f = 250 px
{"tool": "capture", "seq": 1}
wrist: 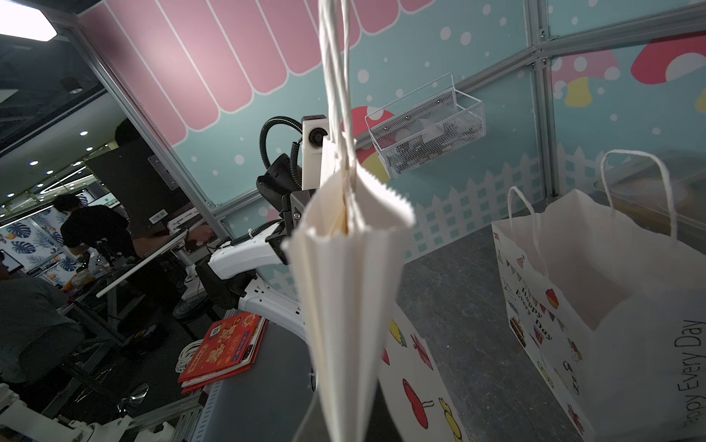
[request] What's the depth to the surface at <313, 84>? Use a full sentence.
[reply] The camera is separated from the surface at <313, 84> by 65.9 cm.
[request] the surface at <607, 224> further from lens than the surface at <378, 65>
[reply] no
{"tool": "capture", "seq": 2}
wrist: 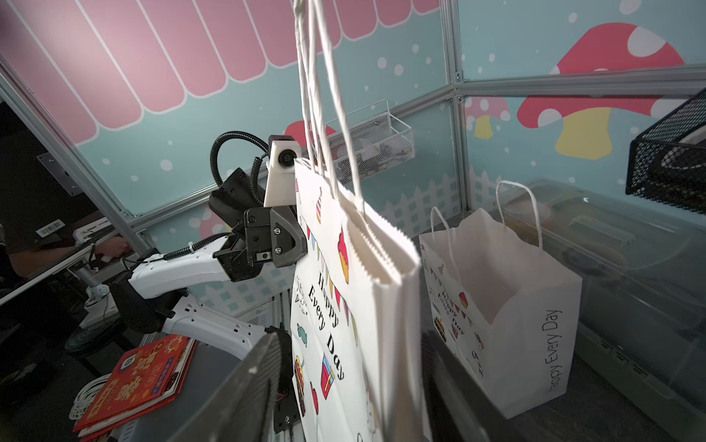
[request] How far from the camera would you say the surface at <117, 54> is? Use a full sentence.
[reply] From the look of it, the surface at <117, 54> is 53.9 cm from the camera.
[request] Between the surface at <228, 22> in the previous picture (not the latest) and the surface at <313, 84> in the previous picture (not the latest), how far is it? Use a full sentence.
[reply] From the surface at <313, 84> in the previous picture (not the latest) to the surface at <228, 22> in the previous picture (not the latest) it is 23.2 cm.
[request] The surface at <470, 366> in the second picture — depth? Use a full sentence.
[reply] The depth of the surface at <470, 366> in the second picture is 44.6 cm.
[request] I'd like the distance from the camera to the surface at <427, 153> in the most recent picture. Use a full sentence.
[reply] Measured from the camera, the surface at <427, 153> in the most recent picture is 86.2 cm away.
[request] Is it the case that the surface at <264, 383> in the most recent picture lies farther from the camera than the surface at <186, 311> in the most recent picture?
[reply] no
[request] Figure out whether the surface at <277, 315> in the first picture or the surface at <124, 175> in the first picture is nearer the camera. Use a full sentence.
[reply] Of the surface at <124, 175> in the first picture and the surface at <277, 315> in the first picture, the one in front from the camera's view is the surface at <277, 315> in the first picture.
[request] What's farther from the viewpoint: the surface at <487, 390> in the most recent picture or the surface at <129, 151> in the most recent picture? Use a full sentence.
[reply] Depth comparison of the surface at <487, 390> in the most recent picture and the surface at <129, 151> in the most recent picture: the farther is the surface at <129, 151> in the most recent picture.
